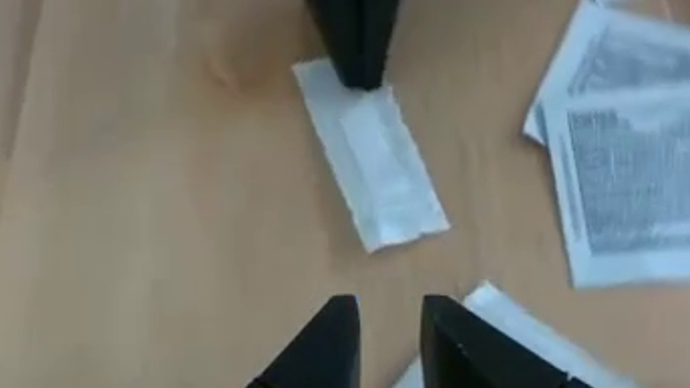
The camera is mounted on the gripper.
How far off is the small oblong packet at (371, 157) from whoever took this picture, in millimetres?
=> Close to 168 mm.
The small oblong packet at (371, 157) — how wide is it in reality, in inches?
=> Just about 0.9 in.
